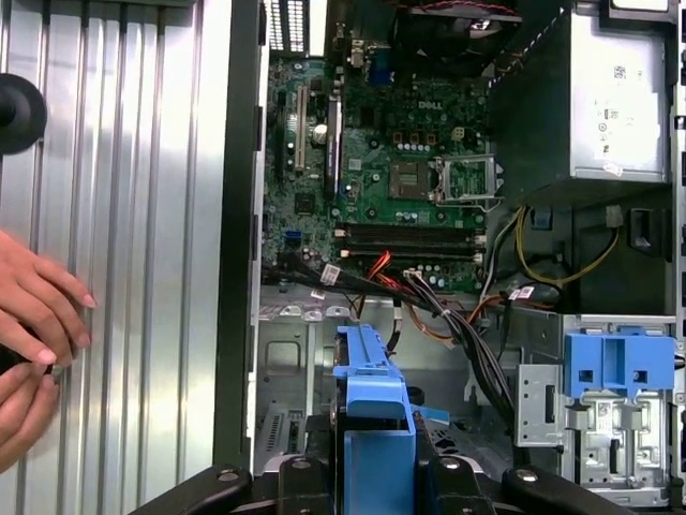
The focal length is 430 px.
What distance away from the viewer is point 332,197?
1.292 feet

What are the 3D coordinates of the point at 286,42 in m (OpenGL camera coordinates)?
(-0.054, 0.219, -0.422)

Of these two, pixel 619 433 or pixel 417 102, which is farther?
pixel 417 102

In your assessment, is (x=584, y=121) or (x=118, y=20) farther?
(x=118, y=20)

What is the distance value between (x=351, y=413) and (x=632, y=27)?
0.387m

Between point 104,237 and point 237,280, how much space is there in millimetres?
246

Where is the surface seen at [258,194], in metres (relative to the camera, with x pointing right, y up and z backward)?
(-0.057, 0.046, -0.294)

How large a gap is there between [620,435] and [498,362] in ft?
0.370

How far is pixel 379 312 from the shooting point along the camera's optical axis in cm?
46.5

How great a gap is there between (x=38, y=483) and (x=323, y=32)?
0.537 m

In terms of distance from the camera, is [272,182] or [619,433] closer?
[619,433]

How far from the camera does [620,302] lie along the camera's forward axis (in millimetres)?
395

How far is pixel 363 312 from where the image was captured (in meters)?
0.464

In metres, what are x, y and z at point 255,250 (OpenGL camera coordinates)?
(-0.058, 0.008, -0.293)

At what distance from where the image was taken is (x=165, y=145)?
455 millimetres

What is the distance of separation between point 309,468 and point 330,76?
0.429 metres

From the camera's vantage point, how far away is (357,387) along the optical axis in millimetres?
130

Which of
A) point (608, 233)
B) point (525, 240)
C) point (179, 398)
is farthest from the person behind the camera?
point (525, 240)

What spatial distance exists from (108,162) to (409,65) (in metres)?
0.327

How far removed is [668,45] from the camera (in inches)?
13.26

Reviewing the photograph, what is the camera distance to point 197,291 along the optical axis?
45.1 cm

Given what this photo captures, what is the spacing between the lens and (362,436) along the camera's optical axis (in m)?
0.120

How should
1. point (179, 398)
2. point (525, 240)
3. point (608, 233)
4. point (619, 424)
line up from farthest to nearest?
point (525, 240), point (179, 398), point (608, 233), point (619, 424)
